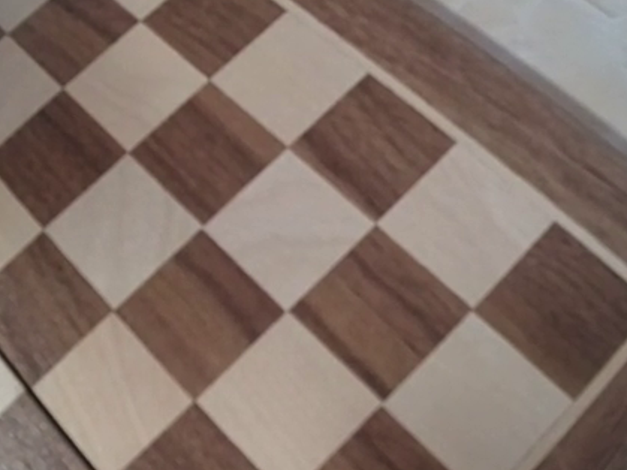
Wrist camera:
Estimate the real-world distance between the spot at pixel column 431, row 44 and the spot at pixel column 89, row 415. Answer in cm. 12.9 cm.
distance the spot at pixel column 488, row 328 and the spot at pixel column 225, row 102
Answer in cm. 8.9 cm.
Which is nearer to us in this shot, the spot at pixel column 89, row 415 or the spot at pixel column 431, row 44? The spot at pixel column 89, row 415.
